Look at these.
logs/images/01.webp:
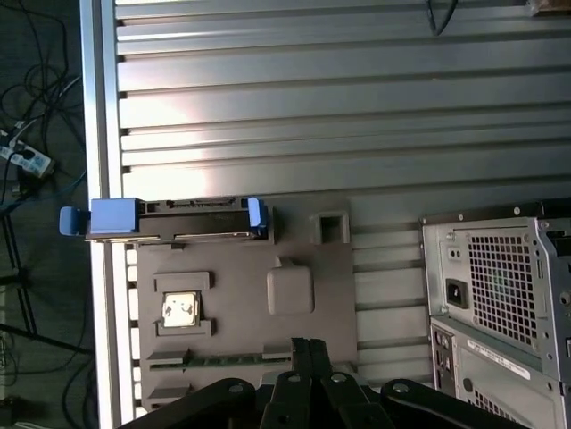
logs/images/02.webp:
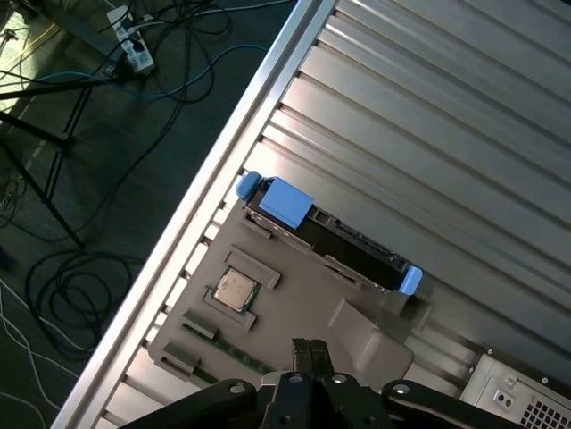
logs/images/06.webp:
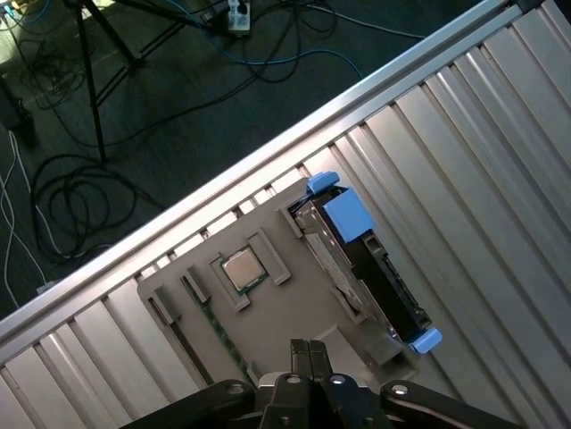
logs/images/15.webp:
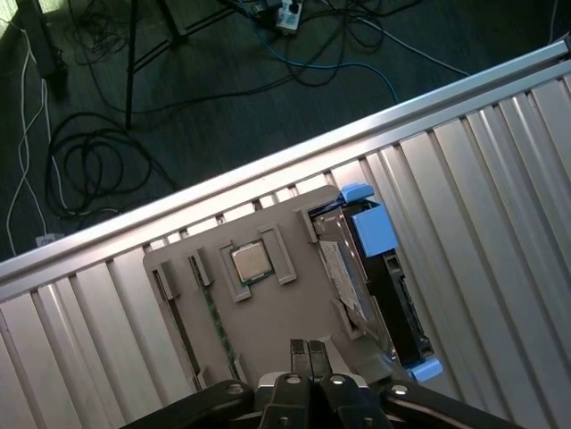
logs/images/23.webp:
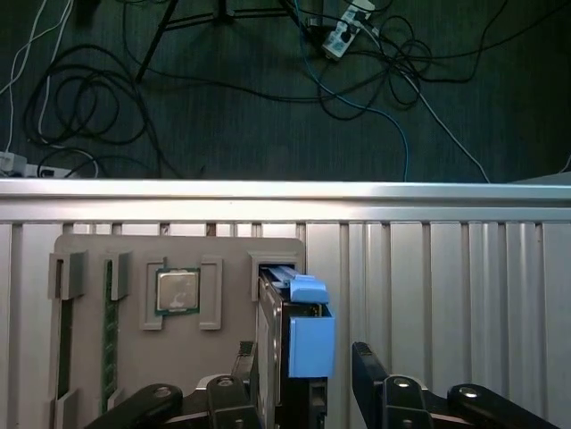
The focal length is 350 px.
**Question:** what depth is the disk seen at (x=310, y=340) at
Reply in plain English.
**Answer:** From the viewpoint of this photo, the disk seen at (x=310, y=340) is 155 mm away.

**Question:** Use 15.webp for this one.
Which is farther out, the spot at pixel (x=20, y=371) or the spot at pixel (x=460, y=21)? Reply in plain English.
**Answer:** As for the spot at pixel (x=20, y=371) and the spot at pixel (x=460, y=21), the farther away is the spot at pixel (x=460, y=21).

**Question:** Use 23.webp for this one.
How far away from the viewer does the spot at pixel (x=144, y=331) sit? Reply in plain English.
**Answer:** The spot at pixel (x=144, y=331) lies at roughly 291 mm from the camera.

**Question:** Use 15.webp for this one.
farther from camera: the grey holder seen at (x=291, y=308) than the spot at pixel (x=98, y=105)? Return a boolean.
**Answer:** False

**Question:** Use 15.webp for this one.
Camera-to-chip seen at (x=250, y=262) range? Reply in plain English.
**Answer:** The chip seen at (x=250, y=262) appears at a camera distance of 342 mm.

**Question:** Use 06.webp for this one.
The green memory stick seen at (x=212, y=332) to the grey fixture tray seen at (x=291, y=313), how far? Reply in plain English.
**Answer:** The green memory stick seen at (x=212, y=332) and the grey fixture tray seen at (x=291, y=313) are 80 mm apart.

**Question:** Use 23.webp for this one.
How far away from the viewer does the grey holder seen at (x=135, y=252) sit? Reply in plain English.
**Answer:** The camera sees the grey holder seen at (x=135, y=252) at a depth of 292 mm.

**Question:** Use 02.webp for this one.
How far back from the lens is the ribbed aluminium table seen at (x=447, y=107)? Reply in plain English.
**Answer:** The image puts the ribbed aluminium table seen at (x=447, y=107) at a depth of 374 mm.

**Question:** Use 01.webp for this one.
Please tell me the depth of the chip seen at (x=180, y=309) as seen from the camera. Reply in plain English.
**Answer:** The distance from the camera to the chip seen at (x=180, y=309) comes out to 345 mm.

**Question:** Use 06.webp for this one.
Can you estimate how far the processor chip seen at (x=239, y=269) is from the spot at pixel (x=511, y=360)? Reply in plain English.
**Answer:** The distance of the spot at pixel (x=511, y=360) from the processor chip seen at (x=239, y=269) is about 299 mm.

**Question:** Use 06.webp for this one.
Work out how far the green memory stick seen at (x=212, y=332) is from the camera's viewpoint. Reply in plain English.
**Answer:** The distance from the camera to the green memory stick seen at (x=212, y=332) comes out to 347 mm.

